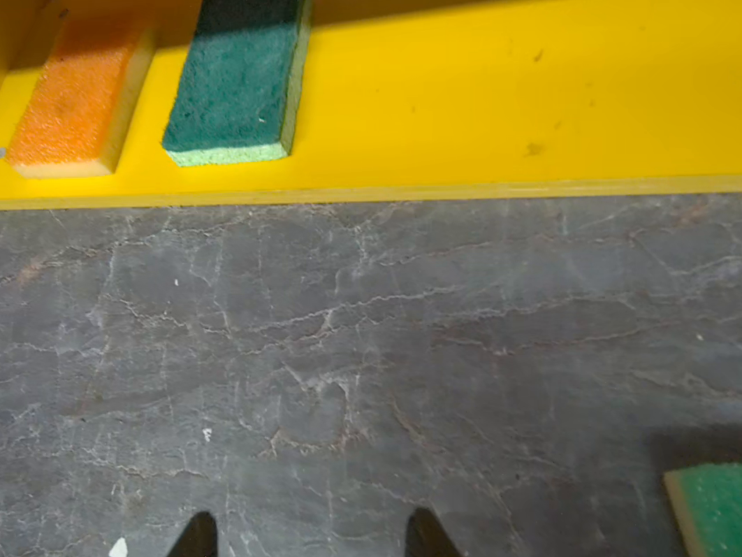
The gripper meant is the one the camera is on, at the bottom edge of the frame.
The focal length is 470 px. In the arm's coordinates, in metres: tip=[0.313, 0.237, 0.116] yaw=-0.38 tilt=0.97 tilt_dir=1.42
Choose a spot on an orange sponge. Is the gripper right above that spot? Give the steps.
Orange sponge: pixel (76, 103)
Where the gripper would land: (382, 531)
Error right in the image ~ -0.165 m
Error up in the image ~ 0.223 m
Image right, in the arm's axes = (cos(yaw), sin(yaw)) = (cos(-0.38), sin(-0.38)) = (0.929, -0.371)
Image up, in the arm's axes = (-sin(yaw), cos(yaw)) = (0.371, 0.929)
Move = error right * image right + error up * image up = -0.165 * (0.929, -0.371) + 0.223 * (0.371, 0.929) = (-0.071, 0.268) m
New position = tip + move = (0.313, 0.237) + (-0.071, 0.268) = (0.242, 0.505) m
Distance to move = sqrt((-0.071)**2 + 0.268**2) = 0.277 m
Lined up (within 0.02 m)? 0.277 >= 0.02, so no
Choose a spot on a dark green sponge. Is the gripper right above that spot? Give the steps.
Dark green sponge: pixel (235, 73)
Where the gripper would land: (382, 531)
Error right in the image ~ -0.059 m
Error up in the image ~ 0.215 m
Image right, in the arm's axes = (cos(yaw), sin(yaw)) = (cos(-0.38), sin(-0.38)) = (0.929, -0.371)
Image up, in the arm's axes = (-sin(yaw), cos(yaw)) = (0.371, 0.929)
Move = error right * image right + error up * image up = -0.059 * (0.929, -0.371) + 0.215 * (0.371, 0.929) = (0.025, 0.222) m
New position = tip + move = (0.313, 0.237) + (0.025, 0.222) = (0.338, 0.459) m
Distance to move = sqrt(0.025**2 + 0.222**2) = 0.223 m
Lined up (within 0.02 m)? 0.223 >= 0.02, so no
